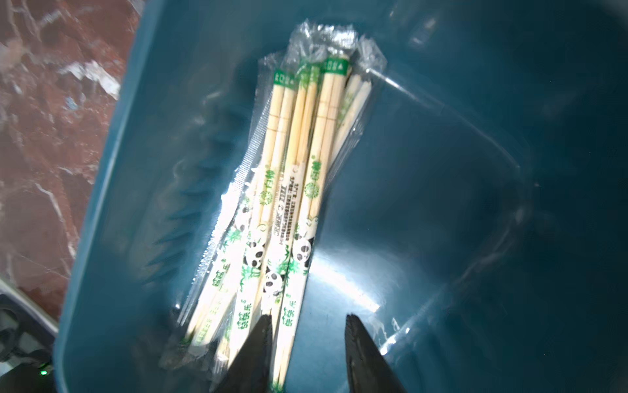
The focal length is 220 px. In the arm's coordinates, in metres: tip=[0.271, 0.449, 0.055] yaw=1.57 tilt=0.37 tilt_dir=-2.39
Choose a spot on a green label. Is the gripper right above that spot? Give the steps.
Green label: pixel (337, 66)
Where the gripper would land: (325, 275)
Error right in the image: about 0.006 m
Error up in the image: about 0.102 m
Image right, in the arm's axes = (cos(yaw), sin(yaw)) = (cos(1.57), sin(1.57)) = (0.001, 1.000)
Image up, in the arm's axes = (-sin(yaw), cos(yaw)) = (-1.000, 0.001)
Move = error right * image right + error up * image up = 0.006 * (0.001, 1.000) + 0.102 * (-1.000, 0.001) = (-0.102, 0.006) m
Goal = tip + move = (0.271, 0.449) + (-0.102, 0.006) = (0.169, 0.455) m
Distance to move = sqrt((-0.102)^2 + 0.006^2) = 0.102 m
Lined up (within 0.02 m)? 0.102 >= 0.02, so no
